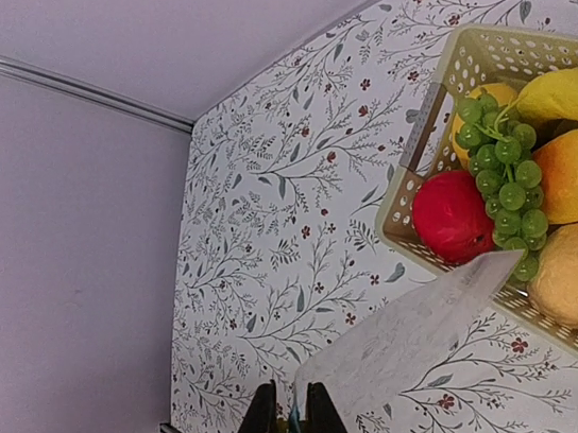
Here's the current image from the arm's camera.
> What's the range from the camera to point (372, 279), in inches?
Depth: 15.3in.
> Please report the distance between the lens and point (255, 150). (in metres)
0.616m from the camera.
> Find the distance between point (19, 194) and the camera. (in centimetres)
Approximately 59.5cm.
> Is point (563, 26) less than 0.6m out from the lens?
Yes.
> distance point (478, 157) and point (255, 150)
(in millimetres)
~434mm
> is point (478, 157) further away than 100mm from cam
Yes.
